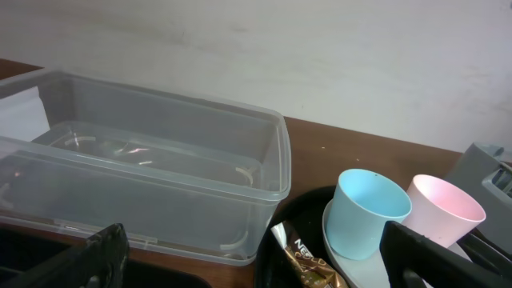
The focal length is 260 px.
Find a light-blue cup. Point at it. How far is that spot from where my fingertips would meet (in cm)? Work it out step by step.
Where the fingertips would meet: at (253, 236), depth ~ 9.5 cm
Light-blue cup: at (370, 201), depth ~ 31.1 cm
Forward = object depth - fingertip depth = 31.1 - 9.5 = 21.6 cm
Right of the fingertips ~ 13.9 cm
Down from the fingertips ~ 3.4 cm
Total distance = sqrt(forward**2 + right**2 + down**2) = sqrt(21.6**2 + 13.9**2 + 3.4**2) = 25.9 cm
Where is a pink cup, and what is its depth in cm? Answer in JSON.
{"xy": [446, 214], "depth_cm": 27.3}
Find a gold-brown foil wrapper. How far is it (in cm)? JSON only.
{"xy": [317, 274], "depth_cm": 25.1}
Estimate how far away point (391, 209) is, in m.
0.287
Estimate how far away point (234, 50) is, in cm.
56.0
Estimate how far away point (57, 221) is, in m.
0.262
